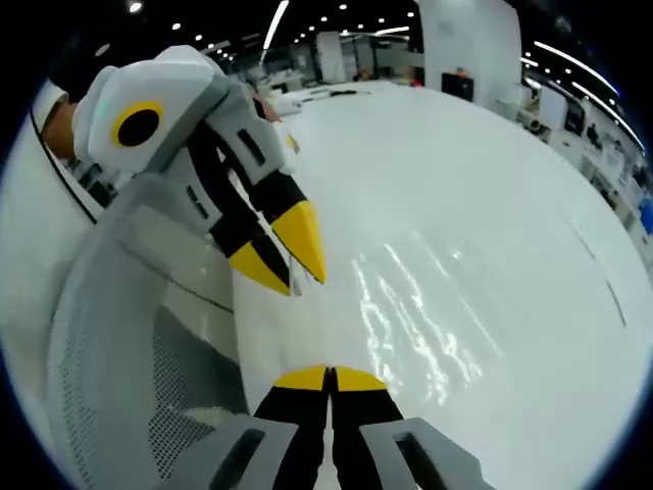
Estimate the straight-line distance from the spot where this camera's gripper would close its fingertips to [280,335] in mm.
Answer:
81

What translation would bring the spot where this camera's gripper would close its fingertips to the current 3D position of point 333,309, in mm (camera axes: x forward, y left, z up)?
(68, 5, 9)

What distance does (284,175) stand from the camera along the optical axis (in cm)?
11.4

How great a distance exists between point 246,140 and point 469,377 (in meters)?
0.238

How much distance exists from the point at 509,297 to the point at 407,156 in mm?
300

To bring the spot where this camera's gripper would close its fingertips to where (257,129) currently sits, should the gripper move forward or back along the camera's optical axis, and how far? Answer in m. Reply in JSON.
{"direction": "back", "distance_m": 0.032}

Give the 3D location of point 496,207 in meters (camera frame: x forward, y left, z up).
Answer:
(0.246, -0.258, 0.080)

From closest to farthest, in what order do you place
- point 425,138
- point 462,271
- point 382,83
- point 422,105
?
point 462,271 < point 425,138 < point 422,105 < point 382,83

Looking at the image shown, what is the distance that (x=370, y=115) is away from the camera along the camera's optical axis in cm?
53.4

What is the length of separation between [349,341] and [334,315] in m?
0.028

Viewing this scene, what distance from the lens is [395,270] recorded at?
212mm

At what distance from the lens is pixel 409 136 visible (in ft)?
1.356

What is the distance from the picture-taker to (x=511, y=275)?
0.595 feet

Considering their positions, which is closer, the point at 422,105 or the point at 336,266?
the point at 336,266

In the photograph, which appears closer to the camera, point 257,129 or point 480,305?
point 257,129

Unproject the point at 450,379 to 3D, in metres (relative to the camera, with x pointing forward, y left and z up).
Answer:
(0.139, -0.104, -0.100)

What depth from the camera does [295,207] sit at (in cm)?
12.1

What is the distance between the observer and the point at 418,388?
0.141 metres

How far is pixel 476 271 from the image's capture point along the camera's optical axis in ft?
0.637

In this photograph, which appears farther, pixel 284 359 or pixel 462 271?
pixel 462 271

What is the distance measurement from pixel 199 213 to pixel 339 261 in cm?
14.9

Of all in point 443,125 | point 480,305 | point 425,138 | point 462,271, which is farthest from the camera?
point 443,125

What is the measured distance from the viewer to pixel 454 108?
615 millimetres

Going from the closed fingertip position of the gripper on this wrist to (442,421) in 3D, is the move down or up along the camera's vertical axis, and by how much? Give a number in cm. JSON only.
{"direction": "down", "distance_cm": 7.4}

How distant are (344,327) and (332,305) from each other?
0.024 metres

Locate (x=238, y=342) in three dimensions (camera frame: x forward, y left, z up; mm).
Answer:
(186, 86, -80)
